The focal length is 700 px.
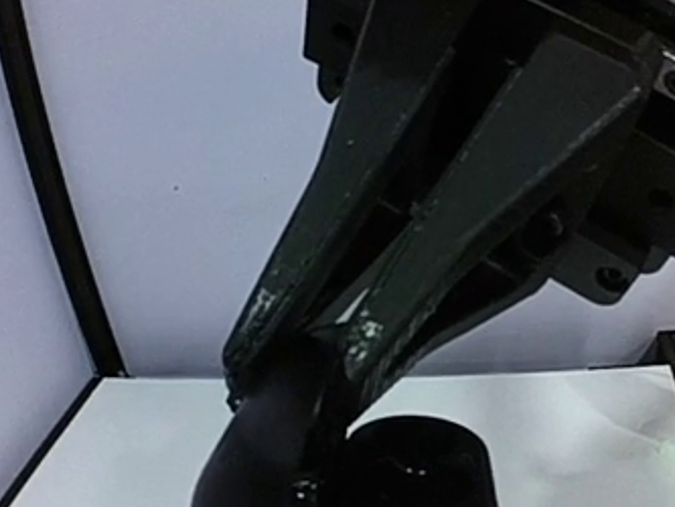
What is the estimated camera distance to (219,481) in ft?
0.286

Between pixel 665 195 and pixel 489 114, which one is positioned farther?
pixel 665 195

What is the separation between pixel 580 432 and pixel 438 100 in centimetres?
60.4

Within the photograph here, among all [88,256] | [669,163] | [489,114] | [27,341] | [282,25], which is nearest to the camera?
[489,114]

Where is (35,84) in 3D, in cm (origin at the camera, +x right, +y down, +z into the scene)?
(-36.7, -20.3, 77.3)

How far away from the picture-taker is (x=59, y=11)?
0.733 metres

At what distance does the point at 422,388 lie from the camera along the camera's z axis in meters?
0.761

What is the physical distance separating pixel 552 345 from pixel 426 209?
2.421ft

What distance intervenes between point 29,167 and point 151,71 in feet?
0.681

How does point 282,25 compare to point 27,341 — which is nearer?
point 282,25

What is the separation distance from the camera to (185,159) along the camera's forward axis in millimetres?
785

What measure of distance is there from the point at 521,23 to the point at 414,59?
0.022 meters

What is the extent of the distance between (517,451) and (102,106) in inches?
23.39

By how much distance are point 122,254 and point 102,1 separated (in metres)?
0.318

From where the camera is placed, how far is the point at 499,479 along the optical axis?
609mm

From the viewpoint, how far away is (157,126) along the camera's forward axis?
77.4cm

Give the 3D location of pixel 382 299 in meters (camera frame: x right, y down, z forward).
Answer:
(0.007, 0.007, 0.102)

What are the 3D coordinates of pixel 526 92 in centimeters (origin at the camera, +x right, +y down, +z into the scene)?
(3.1, -2.7, 11.0)

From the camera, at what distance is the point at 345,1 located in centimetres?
14.2

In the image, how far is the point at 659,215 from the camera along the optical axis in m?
0.148

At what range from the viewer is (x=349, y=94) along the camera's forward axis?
11.6cm

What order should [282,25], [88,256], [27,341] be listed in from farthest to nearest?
[88,256] → [27,341] → [282,25]
